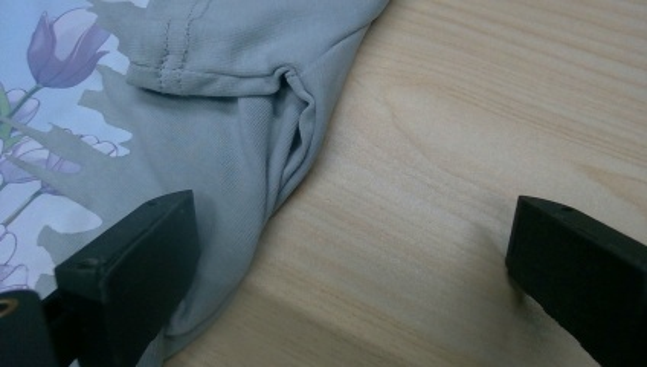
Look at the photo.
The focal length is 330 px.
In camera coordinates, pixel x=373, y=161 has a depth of 4 inches.
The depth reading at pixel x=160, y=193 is 4 inches.
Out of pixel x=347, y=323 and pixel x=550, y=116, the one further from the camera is pixel x=550, y=116.
